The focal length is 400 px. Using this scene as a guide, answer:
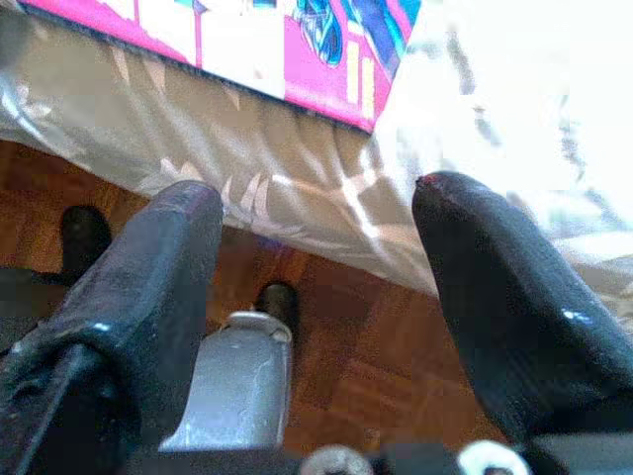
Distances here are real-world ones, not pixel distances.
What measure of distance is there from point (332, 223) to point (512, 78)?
128 mm

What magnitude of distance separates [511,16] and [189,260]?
220 millimetres

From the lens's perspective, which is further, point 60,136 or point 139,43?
point 60,136

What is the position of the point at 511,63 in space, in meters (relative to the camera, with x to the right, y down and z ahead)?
(0.104, -0.090, 0.208)

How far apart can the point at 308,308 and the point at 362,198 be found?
51.3cm

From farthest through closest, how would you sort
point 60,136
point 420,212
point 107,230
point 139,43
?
point 107,230 > point 60,136 > point 139,43 > point 420,212

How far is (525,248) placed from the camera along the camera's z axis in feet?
0.21

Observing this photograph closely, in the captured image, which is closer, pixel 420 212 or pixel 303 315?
pixel 420 212

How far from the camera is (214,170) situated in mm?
242

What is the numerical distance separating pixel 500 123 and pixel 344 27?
0.10 m

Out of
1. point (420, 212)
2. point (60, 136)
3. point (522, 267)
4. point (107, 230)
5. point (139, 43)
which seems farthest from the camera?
point (107, 230)

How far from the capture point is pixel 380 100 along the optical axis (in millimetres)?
205

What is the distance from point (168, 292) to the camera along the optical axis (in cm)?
6.1

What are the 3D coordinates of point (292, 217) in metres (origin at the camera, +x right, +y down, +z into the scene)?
(-0.015, -0.010, 0.255)

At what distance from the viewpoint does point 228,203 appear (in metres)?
0.26

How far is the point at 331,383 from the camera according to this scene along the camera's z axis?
2.385 feet

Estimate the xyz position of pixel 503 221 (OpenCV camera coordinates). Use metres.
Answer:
(0.033, -0.002, 0.069)

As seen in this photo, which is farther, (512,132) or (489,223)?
(512,132)

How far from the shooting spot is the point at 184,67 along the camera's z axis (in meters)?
0.20

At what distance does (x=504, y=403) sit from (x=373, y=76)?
0.572ft

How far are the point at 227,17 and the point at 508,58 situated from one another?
0.15 metres

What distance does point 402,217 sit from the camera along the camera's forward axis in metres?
0.24

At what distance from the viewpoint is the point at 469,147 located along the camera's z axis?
0.706 ft
